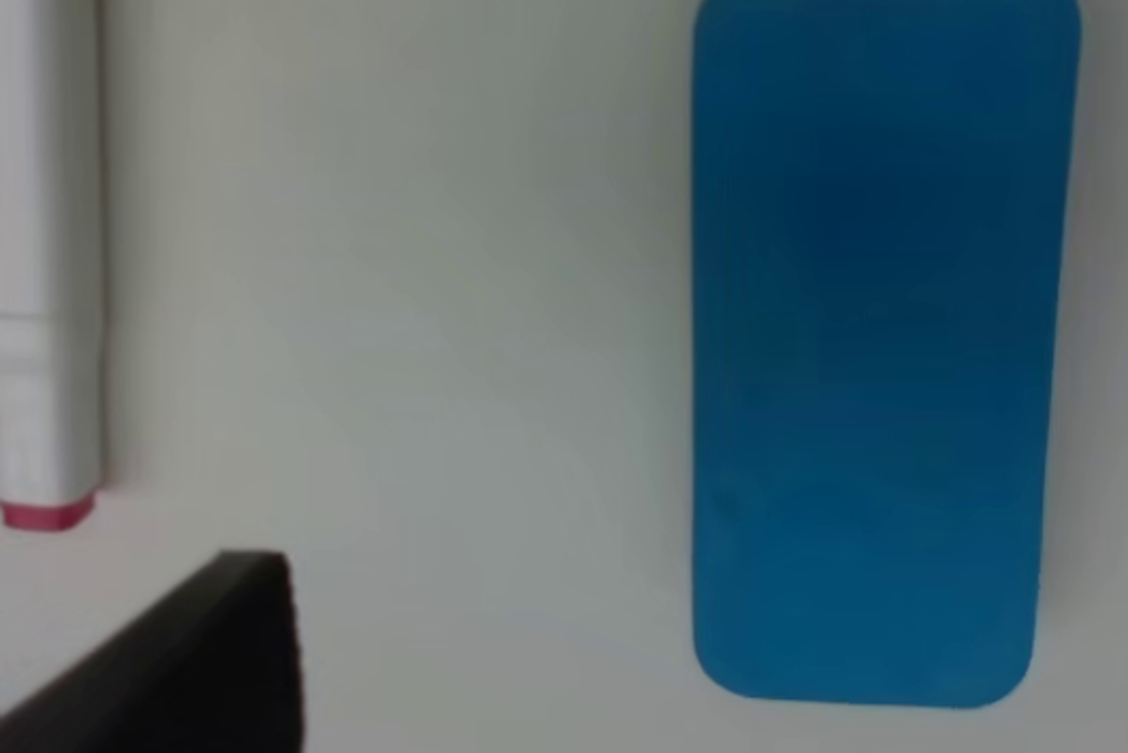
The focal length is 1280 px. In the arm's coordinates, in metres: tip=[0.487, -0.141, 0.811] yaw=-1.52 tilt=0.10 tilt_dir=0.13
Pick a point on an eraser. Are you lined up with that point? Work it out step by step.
Eraser: pixel (885, 318)
Spot straight below the gripper: (717, 375)
Offset right in the picture ≈ 0.023 m
Offset up in the picture ≈ 0.009 m
Picture right, in the arm's axes = (cos(yaw), sin(yaw)) = (cos(-1.52), sin(-1.52)) = (0.051, -0.999)
Picture up, in the arm's axes = (-sin(yaw), cos(yaw)) = (0.999, 0.051)
Move = offset right × picture right + offset up × picture up = 0.023 × (0.051, -0.999) + 0.009 × (0.999, 0.051) = (0.010, -0.023) m
Target = tip + move = (0.487, -0.141) + (0.010, -0.023) = (0.497, -0.164) m
Distance to move = √(0.010² + (-0.023)²) = 0.025 m
Lined up (within 0.02 m)? 0.025 ≥ 0.02, so no
